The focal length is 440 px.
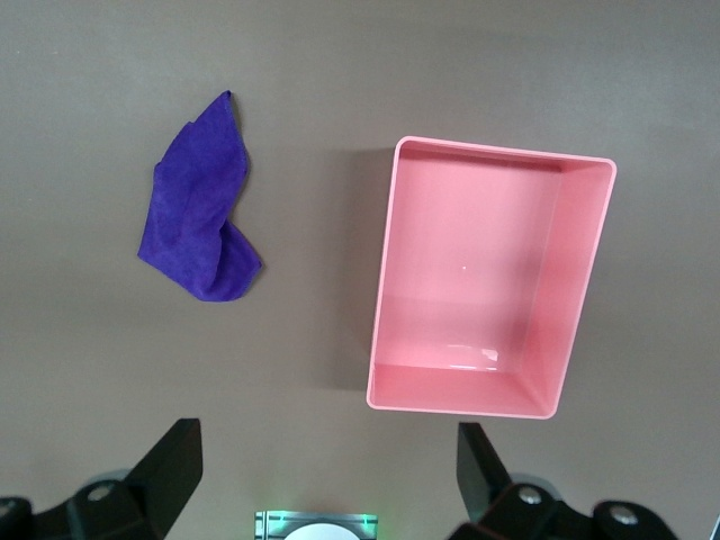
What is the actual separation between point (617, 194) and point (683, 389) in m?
0.333

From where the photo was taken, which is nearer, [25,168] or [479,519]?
[479,519]

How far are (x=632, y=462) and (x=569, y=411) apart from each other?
0.153 m

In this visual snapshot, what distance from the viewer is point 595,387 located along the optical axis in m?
0.651

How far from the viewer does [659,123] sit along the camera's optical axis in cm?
55.0

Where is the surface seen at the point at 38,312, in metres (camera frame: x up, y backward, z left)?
(-0.055, -0.585, 0.440)

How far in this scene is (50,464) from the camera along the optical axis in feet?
2.134

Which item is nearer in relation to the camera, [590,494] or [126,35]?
[126,35]

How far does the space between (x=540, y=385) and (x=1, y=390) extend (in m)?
0.751

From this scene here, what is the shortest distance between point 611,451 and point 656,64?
563 mm

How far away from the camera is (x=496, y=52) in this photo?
1.706 feet

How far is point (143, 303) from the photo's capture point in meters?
0.589

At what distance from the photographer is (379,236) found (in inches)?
22.67

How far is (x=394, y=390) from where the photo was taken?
1.843 ft

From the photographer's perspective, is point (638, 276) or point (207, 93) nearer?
point (207, 93)

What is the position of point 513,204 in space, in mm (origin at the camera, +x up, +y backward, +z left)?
(89, -570, -198)

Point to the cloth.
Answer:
(200, 219)

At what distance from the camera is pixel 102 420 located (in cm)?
63.4
